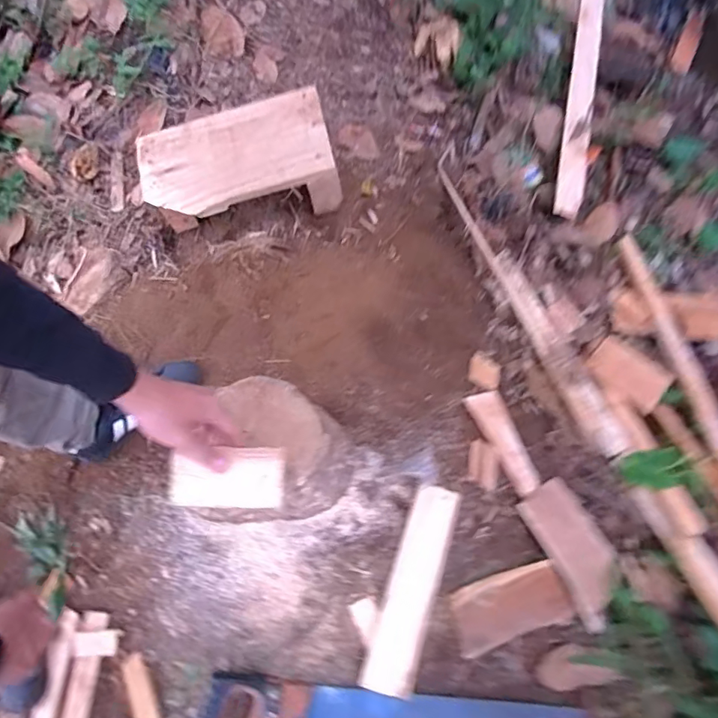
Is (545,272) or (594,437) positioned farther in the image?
(545,272)

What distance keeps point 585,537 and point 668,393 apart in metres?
0.428

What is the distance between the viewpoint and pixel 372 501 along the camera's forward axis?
31.37 inches

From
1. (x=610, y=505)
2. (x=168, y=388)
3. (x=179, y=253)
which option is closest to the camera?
(x=168, y=388)

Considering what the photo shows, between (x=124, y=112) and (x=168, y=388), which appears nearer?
(x=168, y=388)

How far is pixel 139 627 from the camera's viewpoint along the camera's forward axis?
843 mm

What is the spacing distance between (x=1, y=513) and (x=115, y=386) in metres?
0.786

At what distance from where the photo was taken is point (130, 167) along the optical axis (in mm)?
1153

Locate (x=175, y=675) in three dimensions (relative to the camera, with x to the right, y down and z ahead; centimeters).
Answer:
(-28.4, 49.1, 77.7)

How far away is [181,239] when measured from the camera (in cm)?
107.5

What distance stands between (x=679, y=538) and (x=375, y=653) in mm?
583

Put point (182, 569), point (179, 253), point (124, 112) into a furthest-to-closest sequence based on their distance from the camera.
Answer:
point (124, 112) → point (179, 253) → point (182, 569)

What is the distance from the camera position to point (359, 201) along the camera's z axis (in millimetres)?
1040

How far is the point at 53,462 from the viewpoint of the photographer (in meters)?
1.003

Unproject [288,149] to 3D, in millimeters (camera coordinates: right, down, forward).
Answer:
(-132, -391, 921)

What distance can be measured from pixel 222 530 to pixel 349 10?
120.6 cm

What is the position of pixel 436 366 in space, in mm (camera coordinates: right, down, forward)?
(142, 14, 921)

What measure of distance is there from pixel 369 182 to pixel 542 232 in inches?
17.02

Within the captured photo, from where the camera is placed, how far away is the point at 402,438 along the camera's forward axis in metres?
0.840

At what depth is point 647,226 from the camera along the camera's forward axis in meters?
1.194

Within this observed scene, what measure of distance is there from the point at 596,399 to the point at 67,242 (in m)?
1.205

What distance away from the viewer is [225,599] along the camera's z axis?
2.506 ft

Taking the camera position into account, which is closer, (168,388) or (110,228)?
(168,388)
